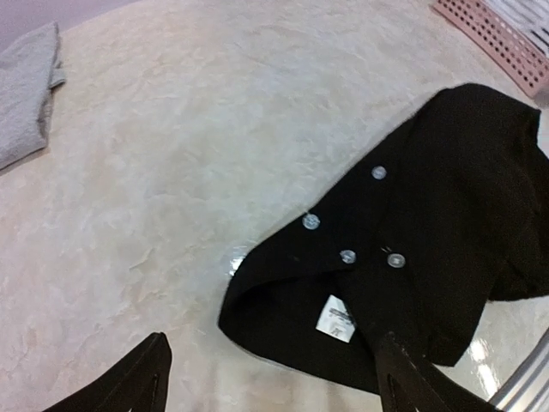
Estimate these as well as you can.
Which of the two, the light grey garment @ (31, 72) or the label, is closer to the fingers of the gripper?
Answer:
label
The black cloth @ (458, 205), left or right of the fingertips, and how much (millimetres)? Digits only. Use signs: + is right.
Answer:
150
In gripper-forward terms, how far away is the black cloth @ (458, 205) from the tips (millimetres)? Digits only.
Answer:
123
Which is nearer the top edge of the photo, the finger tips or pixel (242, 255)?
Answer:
pixel (242, 255)
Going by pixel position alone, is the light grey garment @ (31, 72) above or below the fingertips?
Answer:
above
